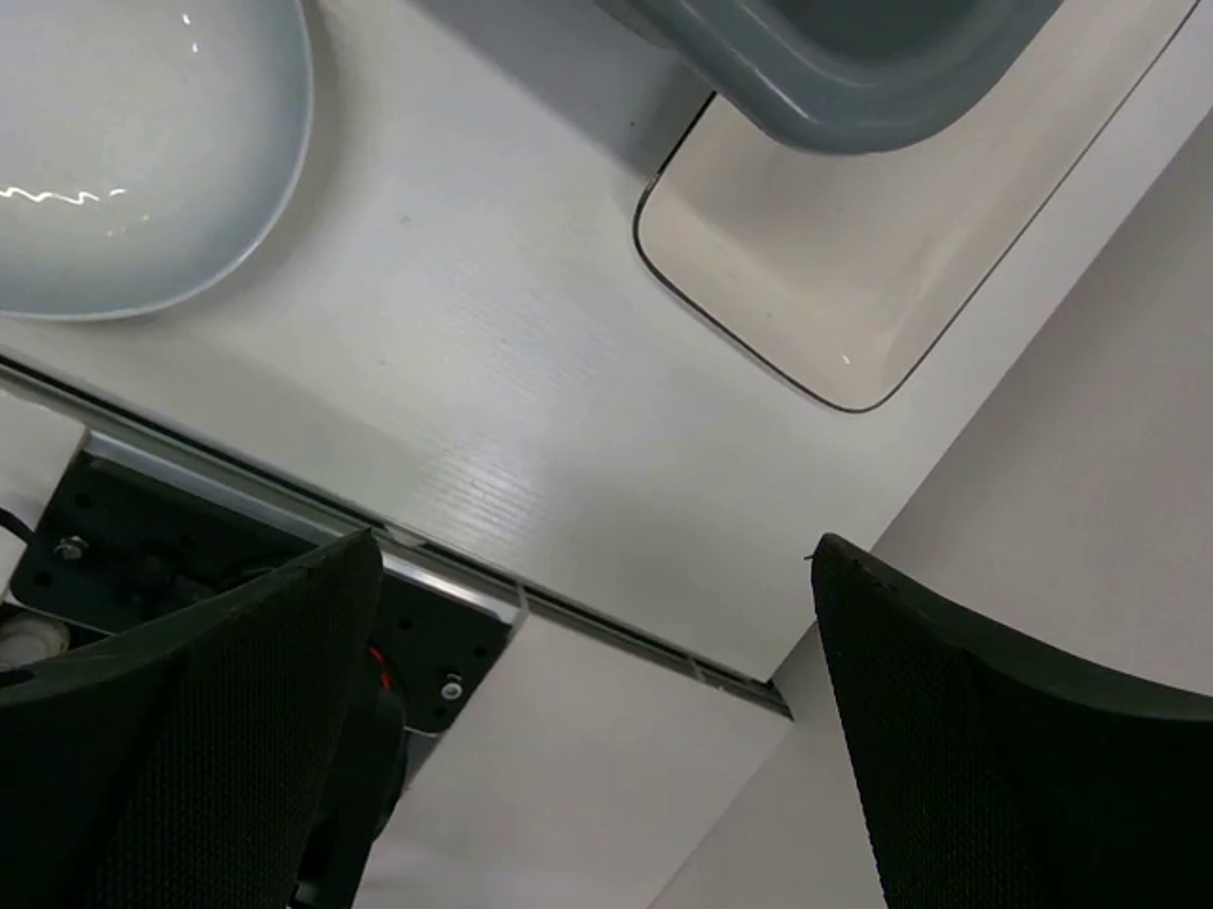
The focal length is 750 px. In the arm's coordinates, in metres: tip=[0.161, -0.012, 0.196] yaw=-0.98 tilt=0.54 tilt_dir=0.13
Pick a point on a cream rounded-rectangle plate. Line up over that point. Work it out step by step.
Cream rounded-rectangle plate: at (836, 264)
Spot straight below the gripper: (497, 329)
Gap right in the picture: about 0.158 m
Gap up in the picture: about 0.022 m
Picture right, in the arm's axes = (cos(yaw), sin(yaw)) = (cos(-0.98), sin(-0.98)) = (0.557, -0.830)
Picture up, in the arm's axes = (-sin(yaw), cos(yaw)) = (0.830, 0.557)
Move = gap right * picture right + gap up * picture up = 0.158 * (0.557, -0.830) + 0.022 * (0.830, 0.557) = (0.106, -0.119) m
Goal = tip + move = (0.161, -0.012) + (0.106, -0.119) = (0.267, -0.131) m
Distance to move = sqrt(0.106^2 + (-0.119)^2) = 0.159 m
Lined up before the move (within 0.02 m)? 0.159 >= 0.02, so no
